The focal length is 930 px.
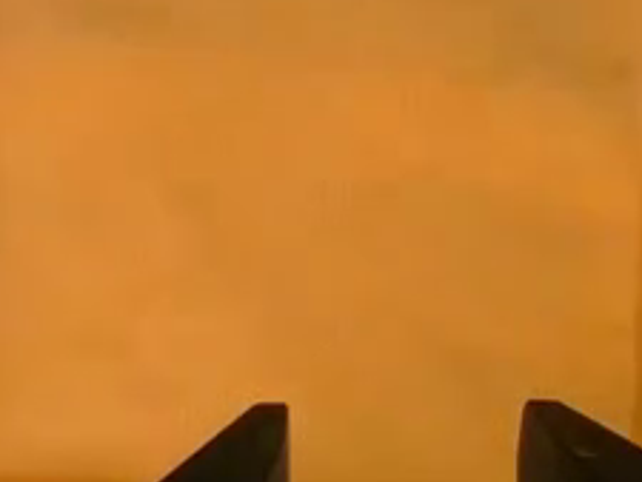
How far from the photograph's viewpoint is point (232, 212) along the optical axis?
7.76 inches

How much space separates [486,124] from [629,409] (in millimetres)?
67

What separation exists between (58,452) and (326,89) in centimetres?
9.6

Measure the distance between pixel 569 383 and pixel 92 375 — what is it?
0.329 feet

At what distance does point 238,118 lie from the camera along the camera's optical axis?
19.9 centimetres

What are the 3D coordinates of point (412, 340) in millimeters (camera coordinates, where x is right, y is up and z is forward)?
(19, -21, 193)

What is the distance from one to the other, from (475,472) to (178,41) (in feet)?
0.365

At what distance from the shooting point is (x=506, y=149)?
19.8 centimetres

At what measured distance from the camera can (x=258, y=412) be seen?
10.0 cm

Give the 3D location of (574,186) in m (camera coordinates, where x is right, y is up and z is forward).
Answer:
(0.054, 0.011, 0.197)

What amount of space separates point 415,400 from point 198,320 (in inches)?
1.91

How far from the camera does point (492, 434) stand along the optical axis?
0.191 metres

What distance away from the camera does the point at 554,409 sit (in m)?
0.100

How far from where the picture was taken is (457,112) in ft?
0.652

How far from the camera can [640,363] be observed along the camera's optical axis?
0.193 metres

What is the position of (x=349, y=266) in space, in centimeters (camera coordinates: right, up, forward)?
(0.6, -0.6, 19.5)

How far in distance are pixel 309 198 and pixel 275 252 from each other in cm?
1.4

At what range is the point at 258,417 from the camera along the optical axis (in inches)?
3.89
